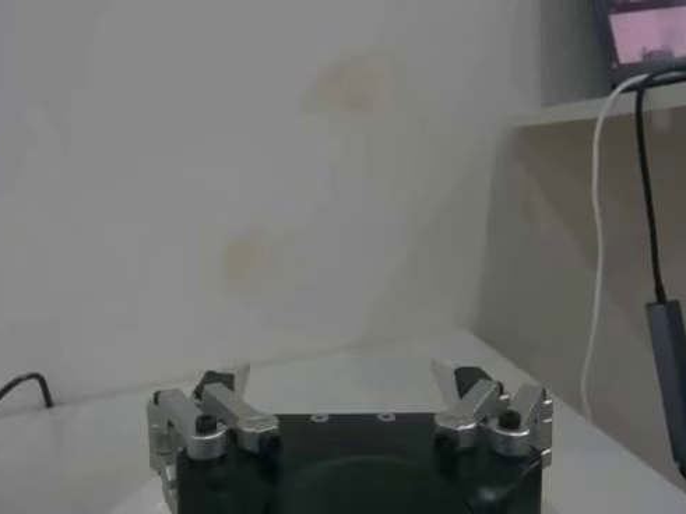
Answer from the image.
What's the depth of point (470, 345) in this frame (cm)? 57.4
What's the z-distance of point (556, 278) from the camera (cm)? 64.9
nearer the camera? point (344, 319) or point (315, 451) point (315, 451)
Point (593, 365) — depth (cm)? 68.4
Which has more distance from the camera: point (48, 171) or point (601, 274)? point (601, 274)
